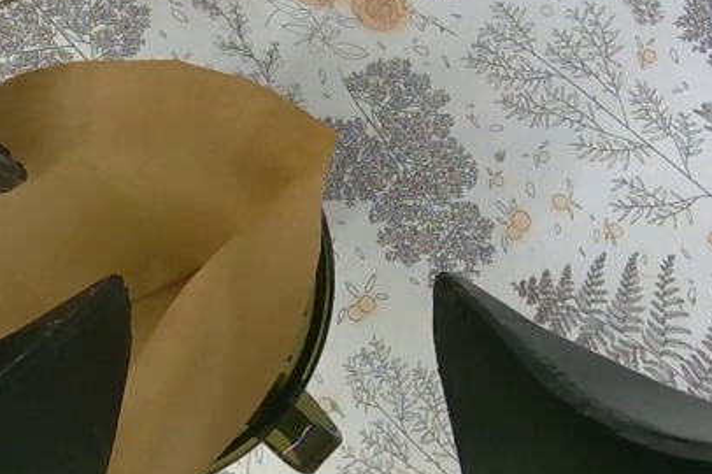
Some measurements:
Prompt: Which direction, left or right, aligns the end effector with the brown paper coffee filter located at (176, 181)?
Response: left

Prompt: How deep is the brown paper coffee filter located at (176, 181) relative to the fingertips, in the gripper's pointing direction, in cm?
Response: 3.1 cm

